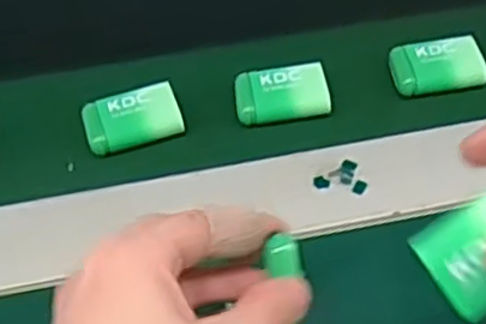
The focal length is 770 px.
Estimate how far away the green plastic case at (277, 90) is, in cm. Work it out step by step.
Edge pixels: (235, 101), (328, 87)
Real size ≈ 5.3 cm
Size in pixels = √((328 − 235)² + (101 − 87)²) = 94 px
Depth = focal length × real size ÷ size in pixels = 770 × 5.3 ÷ 94 = 43.4 cm
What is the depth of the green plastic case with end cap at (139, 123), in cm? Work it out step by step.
Edge pixels: (84, 132), (178, 106)
Real size ≈ 5.3 cm
Size in pixels = √((178 − 84)² + (132 − 106)²) = 98 px
Depth = focal length × real size ÷ size in pixels = 770 × 5.3 ÷ 98 = 41.6 cm
